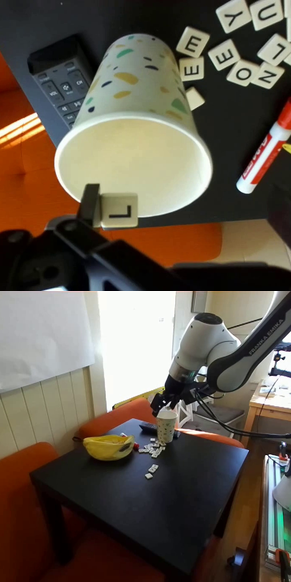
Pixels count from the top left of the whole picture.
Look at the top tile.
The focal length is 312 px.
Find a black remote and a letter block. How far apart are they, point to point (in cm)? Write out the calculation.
Black remote: at (64, 81), depth ≈ 24.4 cm
Letter block: at (119, 210), depth ≈ 15.2 cm
Offset across the image ≈ 9.6 cm
Depth offset = 24.4 - 15.2 = 9.2 cm
Distance = sqrt(offset across the image^2 + depth offset^2) = sqrt(9.6^2 + 9.2^2) = 13.3 cm
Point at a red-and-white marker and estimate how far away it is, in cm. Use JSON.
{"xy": [272, 146], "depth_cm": 28.1}
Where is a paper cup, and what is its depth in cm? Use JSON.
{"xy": [131, 91], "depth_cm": 16.3}
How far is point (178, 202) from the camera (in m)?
0.185
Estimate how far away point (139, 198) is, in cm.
20.1
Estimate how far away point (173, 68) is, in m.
0.205
